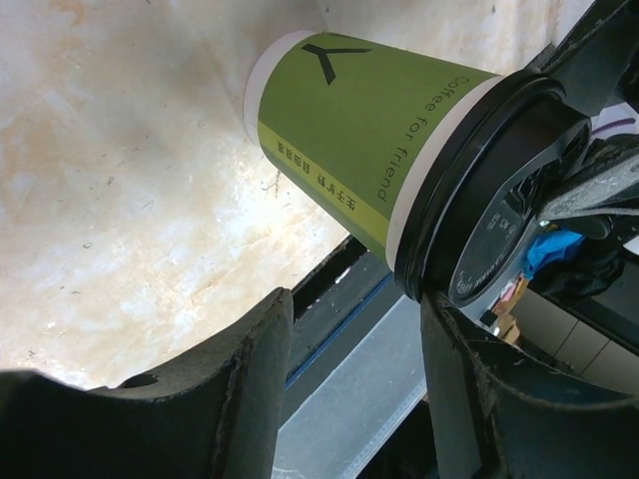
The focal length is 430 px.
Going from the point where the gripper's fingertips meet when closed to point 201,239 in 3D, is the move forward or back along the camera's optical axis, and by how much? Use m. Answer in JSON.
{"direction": "forward", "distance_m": 0.069}

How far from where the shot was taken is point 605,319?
3.832 metres

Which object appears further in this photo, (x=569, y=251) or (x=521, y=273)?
(x=521, y=273)

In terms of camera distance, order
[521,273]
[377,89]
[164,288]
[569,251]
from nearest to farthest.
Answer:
[377,89] → [164,288] → [569,251] → [521,273]

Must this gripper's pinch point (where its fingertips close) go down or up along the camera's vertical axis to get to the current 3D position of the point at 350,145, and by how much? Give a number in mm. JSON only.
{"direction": "up", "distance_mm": 51}

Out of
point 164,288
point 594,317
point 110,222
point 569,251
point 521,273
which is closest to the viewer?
point 110,222

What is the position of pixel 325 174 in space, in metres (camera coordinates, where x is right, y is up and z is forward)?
(0.003, 0.023, 0.152)

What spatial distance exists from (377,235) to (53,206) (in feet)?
0.379

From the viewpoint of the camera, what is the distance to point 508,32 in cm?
32.0

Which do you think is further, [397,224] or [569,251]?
[569,251]

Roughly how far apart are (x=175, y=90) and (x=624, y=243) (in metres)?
0.365

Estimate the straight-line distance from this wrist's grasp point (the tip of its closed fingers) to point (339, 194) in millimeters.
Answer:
35

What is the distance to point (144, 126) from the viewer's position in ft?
0.546

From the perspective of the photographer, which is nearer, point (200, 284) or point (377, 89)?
point (377, 89)

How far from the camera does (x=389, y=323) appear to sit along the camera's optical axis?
1.524 feet

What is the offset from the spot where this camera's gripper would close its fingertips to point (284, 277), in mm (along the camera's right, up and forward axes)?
(-35, -6, 138)

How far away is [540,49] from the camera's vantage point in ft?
1.239

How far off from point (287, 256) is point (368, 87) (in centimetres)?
15.0

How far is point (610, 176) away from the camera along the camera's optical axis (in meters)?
0.145

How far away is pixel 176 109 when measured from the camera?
0.563 feet

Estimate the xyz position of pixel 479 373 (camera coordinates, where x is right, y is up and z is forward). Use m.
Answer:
(0.028, -0.024, 0.074)

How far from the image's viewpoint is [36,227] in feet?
0.523

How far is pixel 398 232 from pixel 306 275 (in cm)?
18.6

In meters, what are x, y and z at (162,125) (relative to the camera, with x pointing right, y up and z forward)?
(-0.060, 0.044, 0.171)

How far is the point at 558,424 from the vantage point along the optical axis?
4.4 cm

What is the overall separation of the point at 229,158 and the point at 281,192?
44 millimetres
